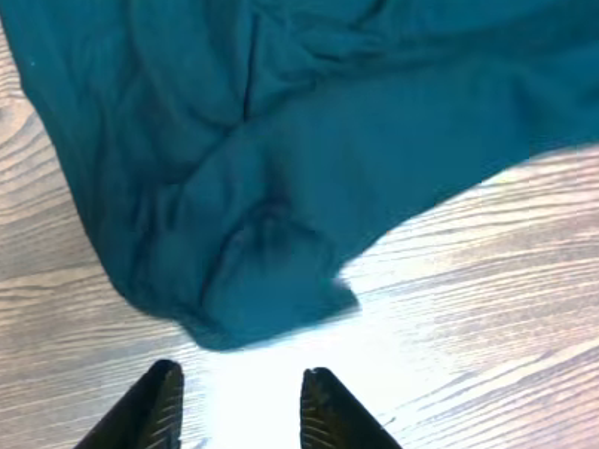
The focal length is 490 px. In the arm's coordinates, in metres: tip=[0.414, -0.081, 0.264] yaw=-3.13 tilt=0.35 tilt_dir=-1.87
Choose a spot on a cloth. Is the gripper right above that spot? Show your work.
Cloth: at (284, 88)
Where the gripper would land: (204, 216)
Error right in the image: about 0.059 m
Error up in the image: about 0.094 m
Image right, in the arm's axes = (cos(yaw), sin(yaw)) = (cos(-3.13), sin(-3.13)) = (-1.000, -0.012)
Image up, in the arm's axes = (-sin(yaw), cos(yaw)) = (0.012, -1.000)
Move = error right * image right + error up * image up = 0.059 * (-1.000, -0.012) + 0.094 * (0.012, -1.000) = (-0.058, -0.095) m
Goal = tip + move = (0.414, -0.081) + (-0.058, -0.095) = (0.356, -0.176) m
Length of the move = sqrt((-0.058)^2 + (-0.095)^2) = 0.111 m
Lined up (within 0.02 m)? 0.111 >= 0.02, so no
